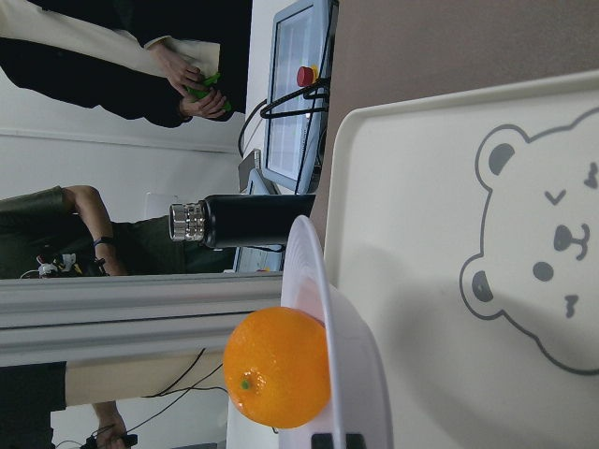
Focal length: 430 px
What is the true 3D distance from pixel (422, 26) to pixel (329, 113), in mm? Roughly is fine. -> 137mm
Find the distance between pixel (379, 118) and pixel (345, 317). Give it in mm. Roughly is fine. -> 193mm
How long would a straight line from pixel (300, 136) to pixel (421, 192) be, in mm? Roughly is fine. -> 416mm
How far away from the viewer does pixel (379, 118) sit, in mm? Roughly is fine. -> 330mm
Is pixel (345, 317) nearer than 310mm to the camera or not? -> yes
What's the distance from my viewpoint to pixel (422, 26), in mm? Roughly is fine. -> 290mm
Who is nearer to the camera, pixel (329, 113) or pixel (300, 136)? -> pixel (329, 113)
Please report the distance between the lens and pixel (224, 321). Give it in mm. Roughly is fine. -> 386mm
